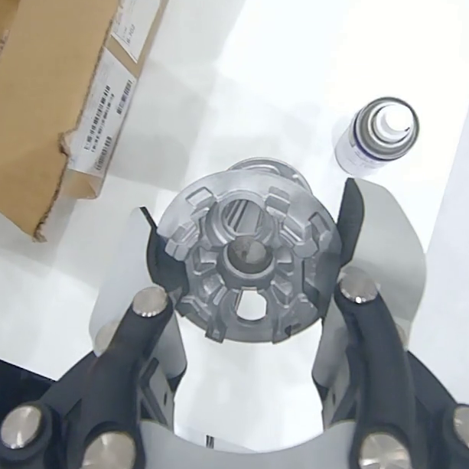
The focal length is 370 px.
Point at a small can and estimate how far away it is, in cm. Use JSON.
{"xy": [382, 131], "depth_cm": 24.3}
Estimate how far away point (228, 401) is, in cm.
35.8
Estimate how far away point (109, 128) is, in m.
0.345
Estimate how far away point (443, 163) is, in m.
0.346
